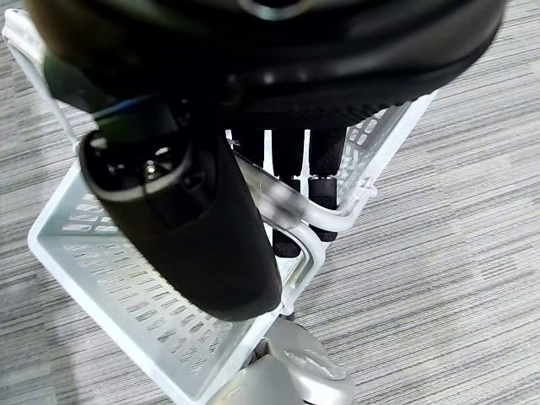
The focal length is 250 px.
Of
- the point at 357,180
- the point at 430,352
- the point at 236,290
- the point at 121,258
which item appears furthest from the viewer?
the point at 430,352

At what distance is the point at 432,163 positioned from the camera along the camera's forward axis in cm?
60.4

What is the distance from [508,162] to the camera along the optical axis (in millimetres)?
597

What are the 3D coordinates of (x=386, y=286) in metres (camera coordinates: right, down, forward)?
(0.255, 0.167, 0.556)

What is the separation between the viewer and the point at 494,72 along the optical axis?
2.102 feet

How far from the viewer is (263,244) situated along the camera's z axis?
7.0 cm

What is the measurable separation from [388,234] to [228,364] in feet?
1.519

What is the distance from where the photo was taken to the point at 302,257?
0.503 ft

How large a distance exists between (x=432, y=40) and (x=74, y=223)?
1.215ft

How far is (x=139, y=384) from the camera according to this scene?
532 mm

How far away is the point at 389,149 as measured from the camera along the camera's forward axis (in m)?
0.188

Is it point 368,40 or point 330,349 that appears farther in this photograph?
point 330,349

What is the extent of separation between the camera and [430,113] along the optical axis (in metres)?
0.628

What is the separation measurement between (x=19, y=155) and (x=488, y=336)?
1.165m

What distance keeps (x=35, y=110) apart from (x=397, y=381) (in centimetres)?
107.4

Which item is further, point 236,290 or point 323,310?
point 323,310

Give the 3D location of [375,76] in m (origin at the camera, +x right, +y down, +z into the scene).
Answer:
(0.023, -0.029, 0.055)

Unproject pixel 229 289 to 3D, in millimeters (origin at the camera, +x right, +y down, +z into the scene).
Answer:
(-11, 21, 68)

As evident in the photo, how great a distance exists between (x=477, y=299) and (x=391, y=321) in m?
0.192

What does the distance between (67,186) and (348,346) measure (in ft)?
1.835

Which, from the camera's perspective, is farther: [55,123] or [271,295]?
[55,123]

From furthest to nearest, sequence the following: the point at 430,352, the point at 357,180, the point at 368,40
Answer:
1. the point at 430,352
2. the point at 357,180
3. the point at 368,40

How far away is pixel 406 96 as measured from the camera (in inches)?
2.48
